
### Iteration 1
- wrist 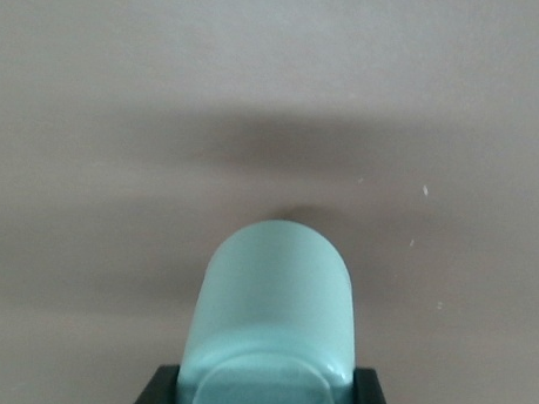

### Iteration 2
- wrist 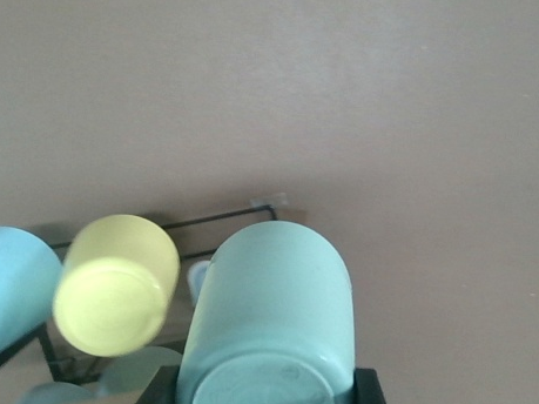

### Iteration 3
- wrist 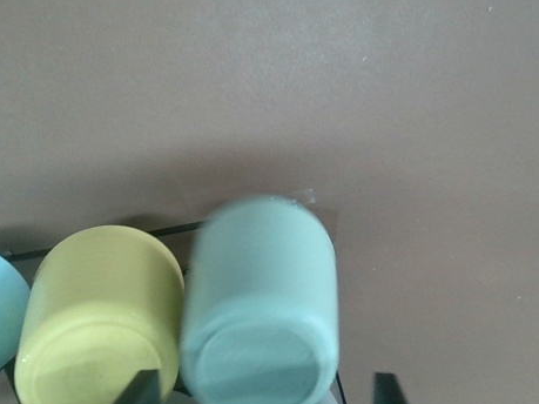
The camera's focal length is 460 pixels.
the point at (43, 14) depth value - 0.287 m.
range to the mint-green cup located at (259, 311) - 0.158 m.
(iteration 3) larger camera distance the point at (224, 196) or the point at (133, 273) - The point at (224, 196).
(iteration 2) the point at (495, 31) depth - 0.366 m.
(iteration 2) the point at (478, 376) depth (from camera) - 0.419 m.
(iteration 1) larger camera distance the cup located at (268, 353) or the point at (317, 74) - The point at (317, 74).
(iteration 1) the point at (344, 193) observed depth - 0.275 m.
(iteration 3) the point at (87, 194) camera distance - 0.310 m.
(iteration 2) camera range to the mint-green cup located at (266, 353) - 0.132 m.
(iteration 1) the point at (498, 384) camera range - 0.306 m.
